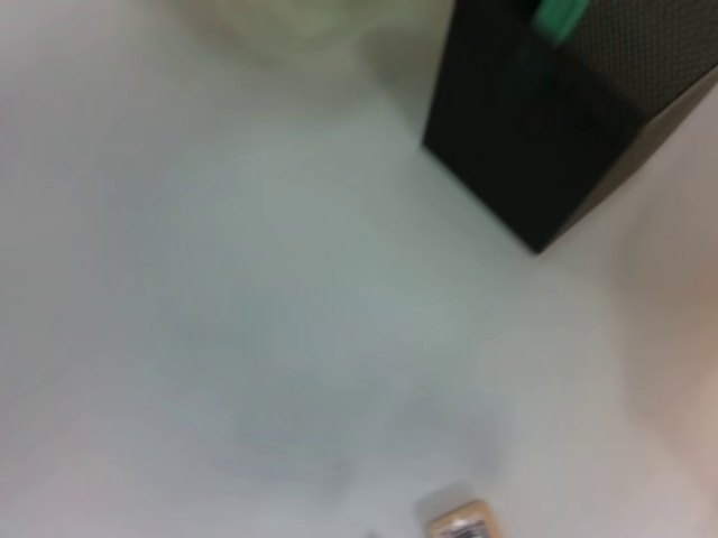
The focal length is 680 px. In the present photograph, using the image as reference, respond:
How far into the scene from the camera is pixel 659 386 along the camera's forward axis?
27.2cm

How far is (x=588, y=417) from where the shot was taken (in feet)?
0.87

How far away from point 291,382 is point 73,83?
16.8cm

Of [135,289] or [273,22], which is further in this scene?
[273,22]

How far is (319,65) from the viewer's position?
31.6 cm

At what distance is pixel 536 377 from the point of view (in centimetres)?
27.1

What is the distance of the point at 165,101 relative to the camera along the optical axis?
0.30m

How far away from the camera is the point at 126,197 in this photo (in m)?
0.29

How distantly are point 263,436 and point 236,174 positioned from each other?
0.11 m

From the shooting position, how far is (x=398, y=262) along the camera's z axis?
0.933ft

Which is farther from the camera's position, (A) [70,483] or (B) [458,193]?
(B) [458,193]

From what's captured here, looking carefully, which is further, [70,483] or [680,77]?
[70,483]

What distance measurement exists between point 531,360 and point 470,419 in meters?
0.04

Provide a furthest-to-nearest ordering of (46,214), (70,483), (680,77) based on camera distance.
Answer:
(46,214)
(70,483)
(680,77)

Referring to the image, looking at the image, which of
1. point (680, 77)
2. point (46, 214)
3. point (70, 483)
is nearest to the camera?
point (680, 77)

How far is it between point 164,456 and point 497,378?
0.13 m

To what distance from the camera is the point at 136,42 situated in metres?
0.32

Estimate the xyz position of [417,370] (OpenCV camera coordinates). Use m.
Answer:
(0.020, 0.040, 0.269)

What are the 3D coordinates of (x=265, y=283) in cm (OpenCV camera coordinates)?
(-4.2, 0.5, 27.9)

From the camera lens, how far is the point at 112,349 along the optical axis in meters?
0.27

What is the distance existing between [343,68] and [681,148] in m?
0.16

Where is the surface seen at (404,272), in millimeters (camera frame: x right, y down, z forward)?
(16, 1, 283)

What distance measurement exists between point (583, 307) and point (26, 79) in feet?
0.86
